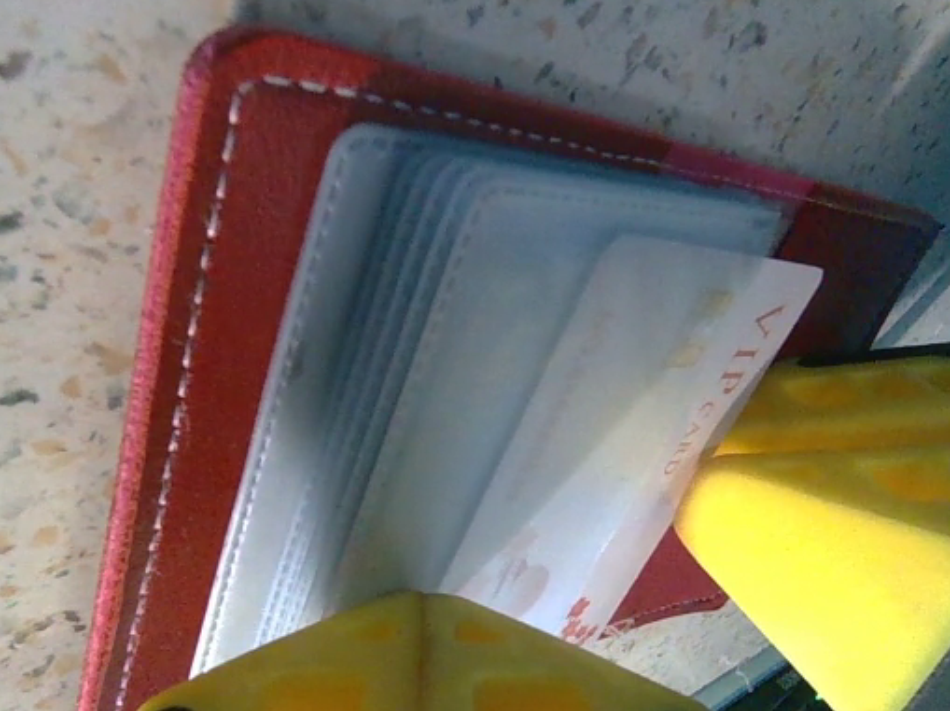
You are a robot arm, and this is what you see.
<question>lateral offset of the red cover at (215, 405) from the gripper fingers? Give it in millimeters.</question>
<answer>19mm to the left</answer>
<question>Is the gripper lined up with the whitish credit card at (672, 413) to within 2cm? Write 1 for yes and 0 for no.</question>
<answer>0</answer>
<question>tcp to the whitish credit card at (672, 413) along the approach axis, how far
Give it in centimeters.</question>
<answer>About 2.3cm</answer>
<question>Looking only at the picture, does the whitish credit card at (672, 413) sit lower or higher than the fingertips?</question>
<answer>Higher</answer>
